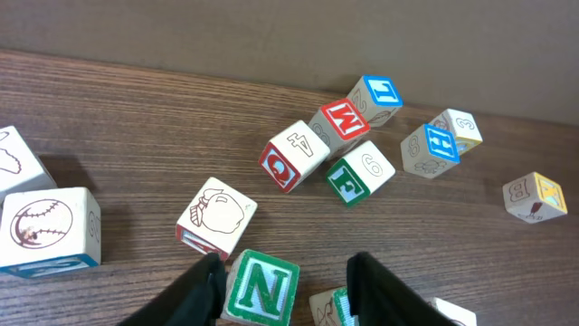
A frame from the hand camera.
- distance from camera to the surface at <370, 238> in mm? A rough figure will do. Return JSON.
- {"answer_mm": 208}
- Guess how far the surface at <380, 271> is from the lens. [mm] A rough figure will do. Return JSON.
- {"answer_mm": 77}
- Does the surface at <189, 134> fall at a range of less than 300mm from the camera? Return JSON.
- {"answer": true}
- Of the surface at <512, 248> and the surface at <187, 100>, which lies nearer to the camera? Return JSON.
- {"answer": "surface at <187, 100>"}
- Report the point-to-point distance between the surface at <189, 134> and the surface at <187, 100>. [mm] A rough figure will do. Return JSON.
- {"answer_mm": 29}
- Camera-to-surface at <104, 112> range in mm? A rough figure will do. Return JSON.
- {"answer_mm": 184}
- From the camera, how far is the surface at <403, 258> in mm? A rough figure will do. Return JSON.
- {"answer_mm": 210}
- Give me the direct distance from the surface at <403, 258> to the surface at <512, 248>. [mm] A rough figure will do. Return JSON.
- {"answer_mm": 119}
